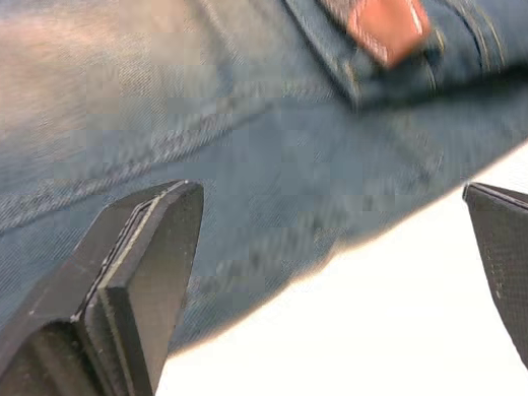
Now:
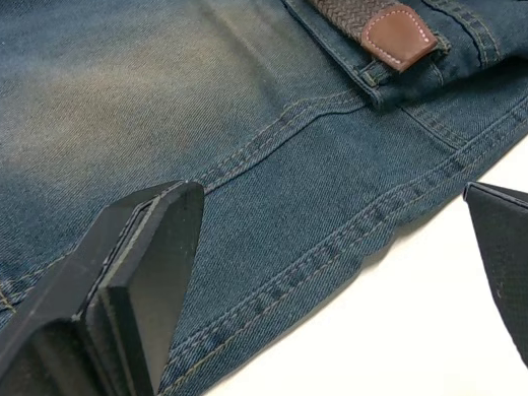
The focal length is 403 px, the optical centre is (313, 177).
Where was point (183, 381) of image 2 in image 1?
hidden
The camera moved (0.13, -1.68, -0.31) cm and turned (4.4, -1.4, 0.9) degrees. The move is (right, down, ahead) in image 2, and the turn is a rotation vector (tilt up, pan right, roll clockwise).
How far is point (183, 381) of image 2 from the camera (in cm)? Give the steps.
In image 1: hidden, so can't triangulate
Depth ≈ 17.2 cm
